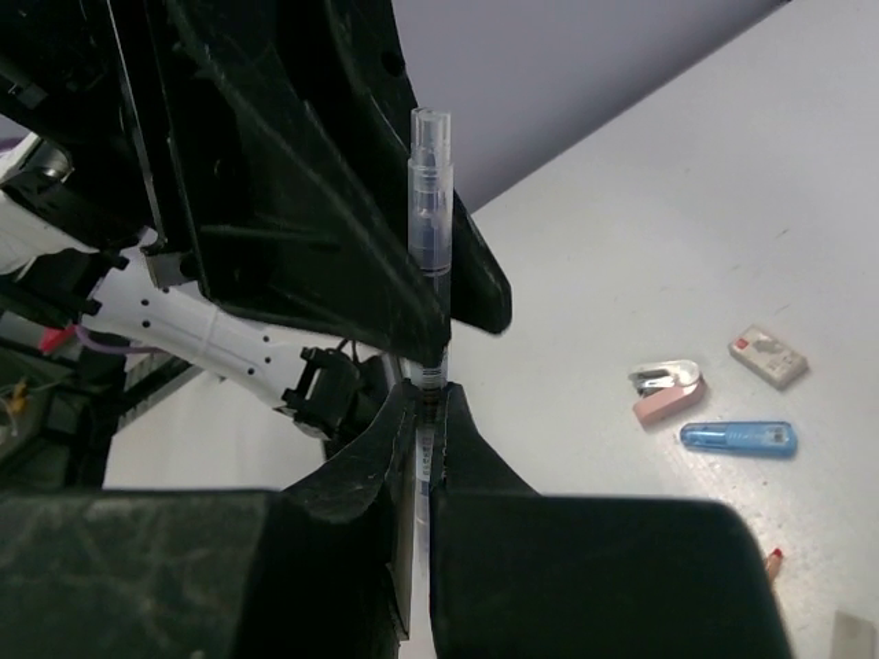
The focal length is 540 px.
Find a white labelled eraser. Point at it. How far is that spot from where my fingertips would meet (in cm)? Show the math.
Where the fingertips would meet: pixel (430, 395), depth ≈ 14.9 cm
White labelled eraser: pixel (771, 357), depth ≈ 45.4 cm
Ahead = object depth - fingertip depth = 45.4 - 14.9 = 30.5 cm
Right of the fingertips ≈ 27.7 cm
Down from the fingertips ≈ 0.8 cm
Straight-line distance = sqrt(ahead^2 + right^2 + down^2) = sqrt(30.5^2 + 27.7^2 + 0.8^2) = 41.2 cm
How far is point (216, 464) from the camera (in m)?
0.786
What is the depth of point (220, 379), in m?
0.895
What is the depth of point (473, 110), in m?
0.725
